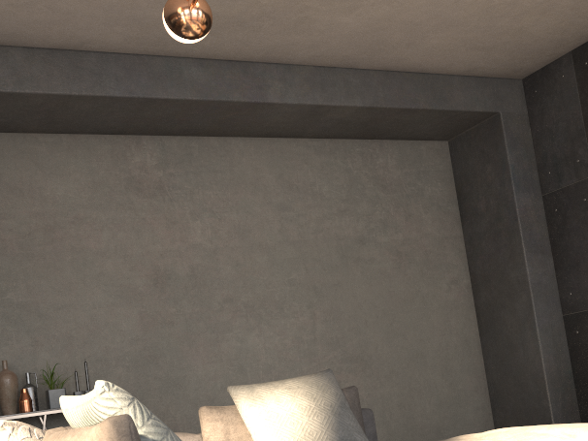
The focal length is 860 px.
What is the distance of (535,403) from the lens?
681 cm

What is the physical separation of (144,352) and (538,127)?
371 cm

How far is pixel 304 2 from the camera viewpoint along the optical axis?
17.8ft

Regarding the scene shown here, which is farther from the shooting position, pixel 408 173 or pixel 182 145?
pixel 408 173

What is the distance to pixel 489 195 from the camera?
729 cm

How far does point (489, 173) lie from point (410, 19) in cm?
191

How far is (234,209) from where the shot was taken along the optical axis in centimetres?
670

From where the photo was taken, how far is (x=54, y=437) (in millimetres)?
2276

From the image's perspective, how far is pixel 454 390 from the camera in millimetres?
7184

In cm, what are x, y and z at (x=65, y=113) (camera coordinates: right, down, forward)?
(-152, -70, 589)

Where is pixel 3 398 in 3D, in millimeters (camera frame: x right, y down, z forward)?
(-1853, 1141, 5470)

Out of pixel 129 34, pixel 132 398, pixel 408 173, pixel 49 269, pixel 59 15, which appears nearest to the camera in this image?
pixel 132 398

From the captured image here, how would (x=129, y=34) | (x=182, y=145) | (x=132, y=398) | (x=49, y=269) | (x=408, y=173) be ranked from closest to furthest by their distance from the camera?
(x=132, y=398)
(x=129, y=34)
(x=49, y=269)
(x=182, y=145)
(x=408, y=173)

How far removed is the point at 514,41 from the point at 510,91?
0.83 m

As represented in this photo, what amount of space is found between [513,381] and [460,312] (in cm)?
76

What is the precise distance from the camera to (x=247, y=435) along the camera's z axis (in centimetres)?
365

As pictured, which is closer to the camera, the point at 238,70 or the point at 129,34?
the point at 129,34

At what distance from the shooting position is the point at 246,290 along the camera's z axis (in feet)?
21.6

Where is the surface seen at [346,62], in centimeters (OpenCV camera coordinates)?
(39, -116, 647)

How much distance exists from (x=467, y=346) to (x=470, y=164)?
62.8 inches

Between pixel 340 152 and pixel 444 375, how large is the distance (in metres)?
2.09

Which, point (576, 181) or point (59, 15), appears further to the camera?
point (576, 181)

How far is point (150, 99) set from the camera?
5836 mm
